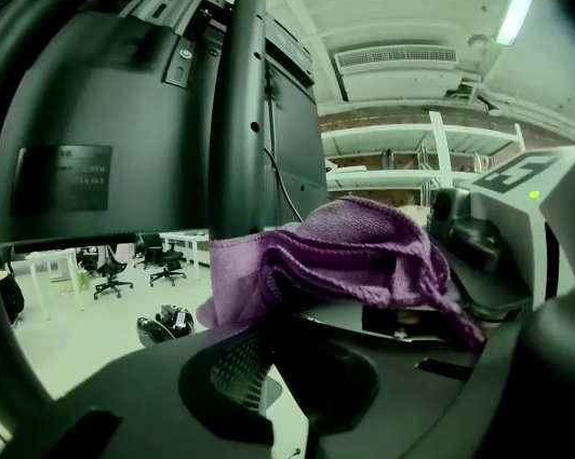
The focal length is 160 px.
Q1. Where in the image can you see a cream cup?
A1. Cream cup not found.

